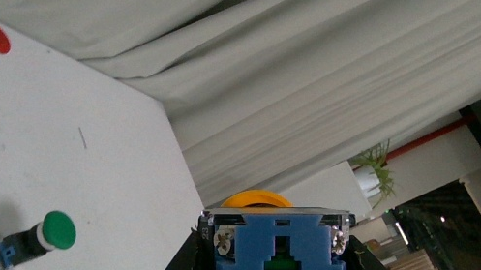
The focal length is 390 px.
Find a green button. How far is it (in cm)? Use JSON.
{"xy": [57, 228], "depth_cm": 35.7}
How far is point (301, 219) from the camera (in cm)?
8.2
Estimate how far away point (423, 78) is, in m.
1.302
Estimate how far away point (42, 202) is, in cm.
44.9
